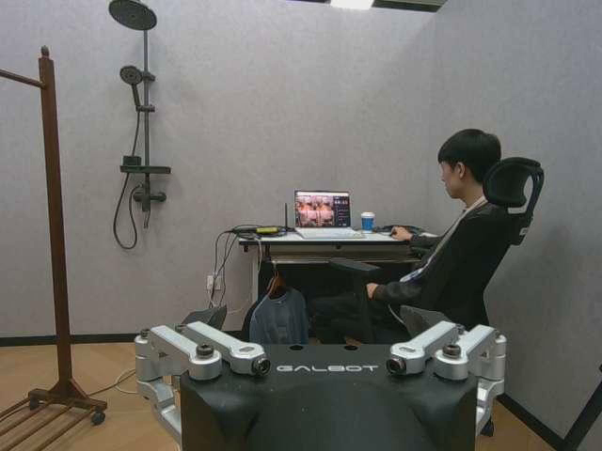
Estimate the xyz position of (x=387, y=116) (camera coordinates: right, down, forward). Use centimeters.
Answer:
(55.2, -68.3, 202.7)

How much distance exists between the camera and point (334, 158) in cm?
199.7

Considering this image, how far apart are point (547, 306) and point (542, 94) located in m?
0.833

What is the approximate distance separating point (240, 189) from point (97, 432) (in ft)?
4.298

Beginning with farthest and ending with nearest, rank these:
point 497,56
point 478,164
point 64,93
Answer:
point 64,93 > point 497,56 > point 478,164

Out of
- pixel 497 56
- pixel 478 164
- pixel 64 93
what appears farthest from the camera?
pixel 64 93

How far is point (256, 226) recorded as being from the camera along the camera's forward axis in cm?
179.7

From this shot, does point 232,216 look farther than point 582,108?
Yes

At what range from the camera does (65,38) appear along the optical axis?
1.728m

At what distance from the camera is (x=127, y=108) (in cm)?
180.4

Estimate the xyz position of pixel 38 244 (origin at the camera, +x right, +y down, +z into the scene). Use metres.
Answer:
(-1.471, 0.114, 1.795)

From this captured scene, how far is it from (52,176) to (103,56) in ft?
2.983

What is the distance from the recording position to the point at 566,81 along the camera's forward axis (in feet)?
3.802

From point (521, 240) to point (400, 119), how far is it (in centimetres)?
125.2

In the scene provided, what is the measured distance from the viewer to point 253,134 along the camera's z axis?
6.280 feet

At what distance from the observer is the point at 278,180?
1.958 meters

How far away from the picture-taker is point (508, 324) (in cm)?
143.6

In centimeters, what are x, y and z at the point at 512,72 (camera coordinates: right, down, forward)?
(93.4, -66.7, 140.1)

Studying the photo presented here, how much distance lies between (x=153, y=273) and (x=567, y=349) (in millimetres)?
1987

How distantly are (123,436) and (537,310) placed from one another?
170.1cm

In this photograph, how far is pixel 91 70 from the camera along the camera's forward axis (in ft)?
5.777

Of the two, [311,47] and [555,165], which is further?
[311,47]

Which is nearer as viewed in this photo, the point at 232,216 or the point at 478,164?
the point at 478,164
